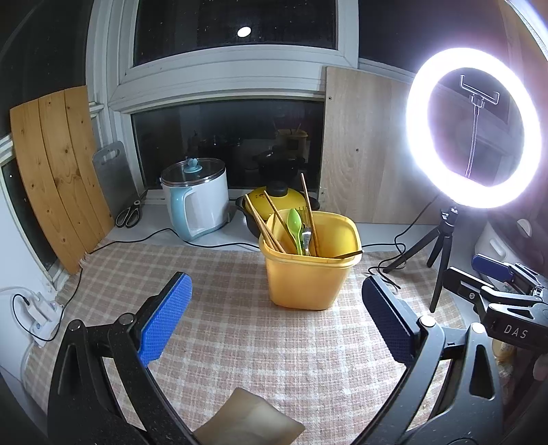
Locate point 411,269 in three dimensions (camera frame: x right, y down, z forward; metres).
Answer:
(0.320, 0.124, 0.412)

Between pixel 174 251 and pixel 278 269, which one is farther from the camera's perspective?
pixel 174 251

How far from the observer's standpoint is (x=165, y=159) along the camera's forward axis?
616mm

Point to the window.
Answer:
(226,147)

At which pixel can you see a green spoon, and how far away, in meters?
(295, 226), 0.334 meters

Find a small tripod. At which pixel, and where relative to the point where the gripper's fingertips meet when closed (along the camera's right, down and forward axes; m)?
(442, 236), offset (0.306, 0.001, 0.167)

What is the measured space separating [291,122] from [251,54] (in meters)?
0.23

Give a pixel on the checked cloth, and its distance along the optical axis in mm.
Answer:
[239,335], 297 mm

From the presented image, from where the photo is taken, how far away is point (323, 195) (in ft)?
1.76

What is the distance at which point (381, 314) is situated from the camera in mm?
80

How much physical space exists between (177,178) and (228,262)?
22.2cm

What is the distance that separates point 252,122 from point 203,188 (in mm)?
248

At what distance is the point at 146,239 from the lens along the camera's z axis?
480 mm

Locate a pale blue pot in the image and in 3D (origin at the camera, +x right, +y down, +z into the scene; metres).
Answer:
(198, 201), at (-0.171, -0.033, 0.449)

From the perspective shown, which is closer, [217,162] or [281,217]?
[281,217]

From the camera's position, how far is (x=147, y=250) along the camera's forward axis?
44.6 centimetres

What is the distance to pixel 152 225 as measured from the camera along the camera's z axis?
534 mm

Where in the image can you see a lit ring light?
(474,128)

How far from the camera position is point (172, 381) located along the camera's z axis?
21.3cm

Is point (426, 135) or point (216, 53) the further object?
point (216, 53)

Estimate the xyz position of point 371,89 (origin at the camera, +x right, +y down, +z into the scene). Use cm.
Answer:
(23.3, -30.9, 40.5)

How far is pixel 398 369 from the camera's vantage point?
0.744 ft

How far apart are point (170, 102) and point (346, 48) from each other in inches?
19.16
